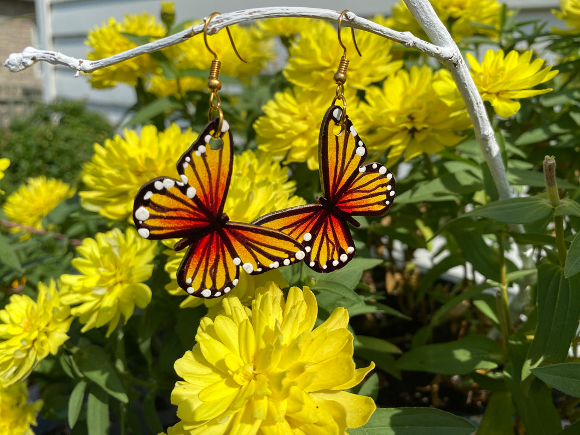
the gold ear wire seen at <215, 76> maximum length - 3.1 cm
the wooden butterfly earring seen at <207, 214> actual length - 6.6 cm
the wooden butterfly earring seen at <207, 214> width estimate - 3.8 cm
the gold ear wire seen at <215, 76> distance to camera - 16.2 cm
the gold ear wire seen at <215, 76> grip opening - 1.0 cm
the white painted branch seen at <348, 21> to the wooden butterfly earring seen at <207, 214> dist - 5.8 cm
